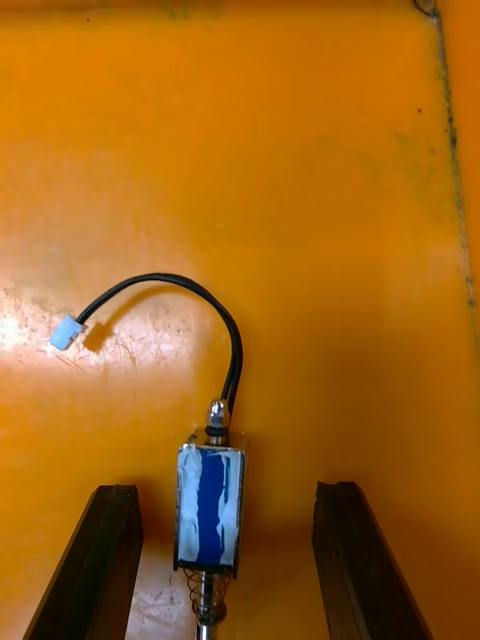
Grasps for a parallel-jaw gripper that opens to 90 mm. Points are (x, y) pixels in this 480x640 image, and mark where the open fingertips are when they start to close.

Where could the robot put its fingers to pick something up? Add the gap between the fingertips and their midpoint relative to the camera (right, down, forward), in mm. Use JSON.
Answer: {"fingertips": [[137, 468], [284, 476]], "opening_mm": 39, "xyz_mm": [-5, 43, 104]}

